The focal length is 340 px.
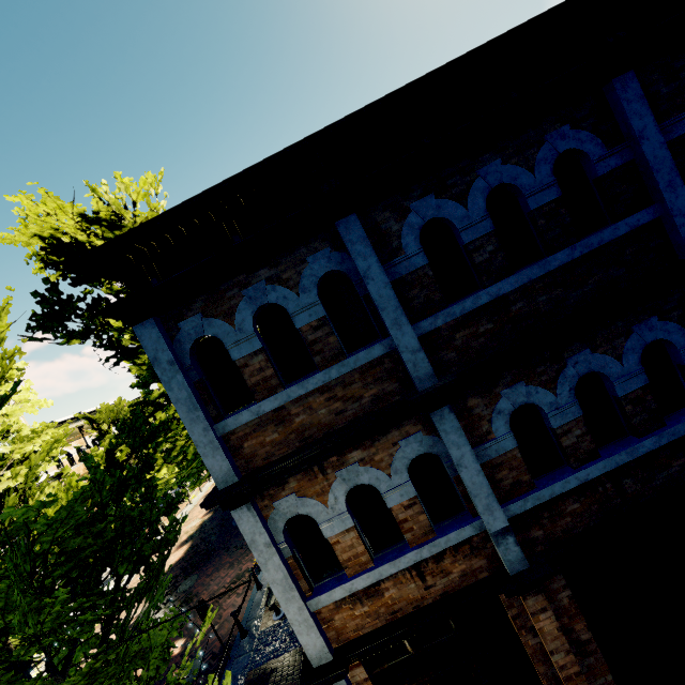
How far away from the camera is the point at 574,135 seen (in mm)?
4488

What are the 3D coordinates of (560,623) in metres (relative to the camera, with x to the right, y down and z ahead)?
(3.10, 3.99, 4.87)

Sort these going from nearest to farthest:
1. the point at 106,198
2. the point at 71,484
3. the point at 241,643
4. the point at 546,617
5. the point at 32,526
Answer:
the point at 32,526 → the point at 546,617 → the point at 71,484 → the point at 241,643 → the point at 106,198

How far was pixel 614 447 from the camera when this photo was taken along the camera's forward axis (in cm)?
477

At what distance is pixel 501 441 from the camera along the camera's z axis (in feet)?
15.5

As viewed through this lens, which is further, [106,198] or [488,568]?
[106,198]

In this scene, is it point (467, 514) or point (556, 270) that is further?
point (467, 514)

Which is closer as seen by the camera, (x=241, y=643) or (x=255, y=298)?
(x=255, y=298)

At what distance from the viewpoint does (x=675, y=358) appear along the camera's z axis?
15.5 feet

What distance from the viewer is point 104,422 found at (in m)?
23.5

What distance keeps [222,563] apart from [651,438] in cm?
1811

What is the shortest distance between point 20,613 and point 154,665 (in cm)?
335

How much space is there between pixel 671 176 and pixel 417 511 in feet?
18.0

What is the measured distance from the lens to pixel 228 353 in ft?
16.0

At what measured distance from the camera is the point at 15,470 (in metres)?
5.82

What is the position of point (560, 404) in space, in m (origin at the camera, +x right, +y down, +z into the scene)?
(2.98, 0.84, 4.68)

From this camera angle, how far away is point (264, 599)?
1127 centimetres

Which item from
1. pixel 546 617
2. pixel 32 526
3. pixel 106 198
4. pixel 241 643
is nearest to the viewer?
pixel 32 526

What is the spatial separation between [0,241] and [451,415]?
47.0 feet

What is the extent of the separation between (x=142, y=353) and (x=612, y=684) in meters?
14.7

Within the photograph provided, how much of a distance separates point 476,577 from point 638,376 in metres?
3.57

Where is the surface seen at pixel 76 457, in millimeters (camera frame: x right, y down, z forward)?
(-19912, 8614, 25641)

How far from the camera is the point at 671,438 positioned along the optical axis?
4629 mm
